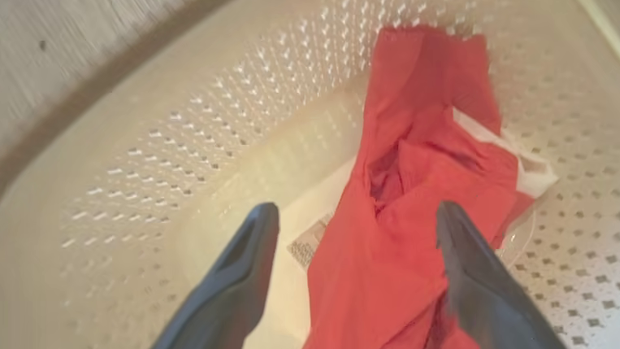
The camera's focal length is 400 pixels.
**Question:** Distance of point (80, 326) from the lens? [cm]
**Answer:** 21.0

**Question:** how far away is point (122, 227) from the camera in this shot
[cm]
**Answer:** 22.6

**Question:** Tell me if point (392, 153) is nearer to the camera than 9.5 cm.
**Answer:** no

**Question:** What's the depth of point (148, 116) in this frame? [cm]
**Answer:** 17.9

